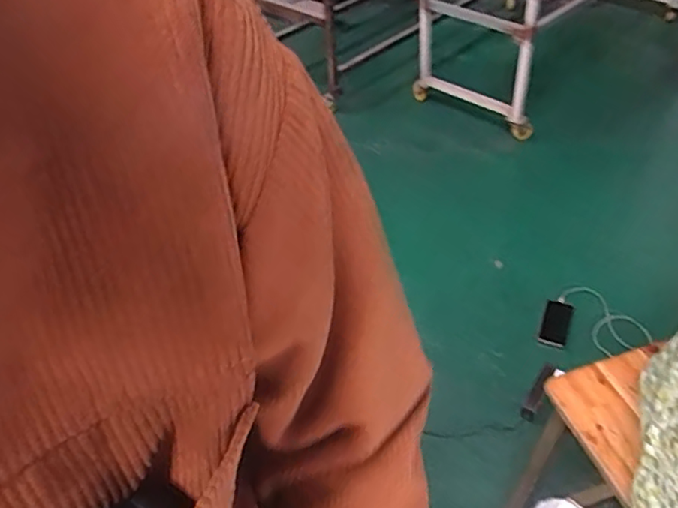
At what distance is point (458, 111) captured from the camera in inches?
103.00

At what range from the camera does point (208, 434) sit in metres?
0.202

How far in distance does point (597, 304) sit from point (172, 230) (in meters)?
1.746

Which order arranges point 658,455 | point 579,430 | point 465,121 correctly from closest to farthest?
point 658,455, point 579,430, point 465,121

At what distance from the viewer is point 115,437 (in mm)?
190

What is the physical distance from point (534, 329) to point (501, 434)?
1.234 ft

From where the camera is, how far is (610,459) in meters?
0.744

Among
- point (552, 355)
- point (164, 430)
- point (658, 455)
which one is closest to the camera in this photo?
point (164, 430)

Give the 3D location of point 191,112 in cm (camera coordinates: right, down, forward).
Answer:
(-4.1, -3.9, 16.8)

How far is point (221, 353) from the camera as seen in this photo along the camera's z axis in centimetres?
18.6

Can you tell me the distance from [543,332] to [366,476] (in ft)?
4.796

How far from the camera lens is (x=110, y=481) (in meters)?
0.191

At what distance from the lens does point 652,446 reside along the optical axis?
2.038 feet

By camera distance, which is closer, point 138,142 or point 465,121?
point 138,142

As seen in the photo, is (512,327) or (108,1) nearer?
(108,1)

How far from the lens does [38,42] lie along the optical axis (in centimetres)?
15.3

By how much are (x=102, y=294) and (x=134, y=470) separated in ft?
0.217

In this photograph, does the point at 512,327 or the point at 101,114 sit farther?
the point at 512,327

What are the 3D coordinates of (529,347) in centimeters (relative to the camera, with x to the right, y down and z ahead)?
(53.0, 26.1, 163.1)

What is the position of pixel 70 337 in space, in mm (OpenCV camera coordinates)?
(-77, 24, 173)

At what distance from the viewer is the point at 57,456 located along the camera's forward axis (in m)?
0.177

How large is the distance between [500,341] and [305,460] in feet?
4.686
